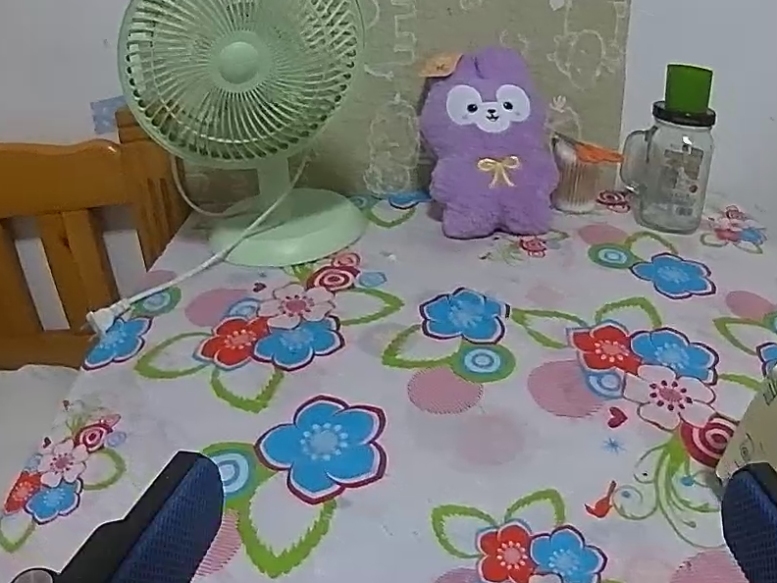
nearer to lens (the green desk fan at pixel 244,91 / the green lid at pixel 688,90): the green desk fan
the purple plush toy at pixel 488,142 est. width: 124 mm
farther target (the floral table at pixel 424,386, the purple plush toy at pixel 488,142): the purple plush toy
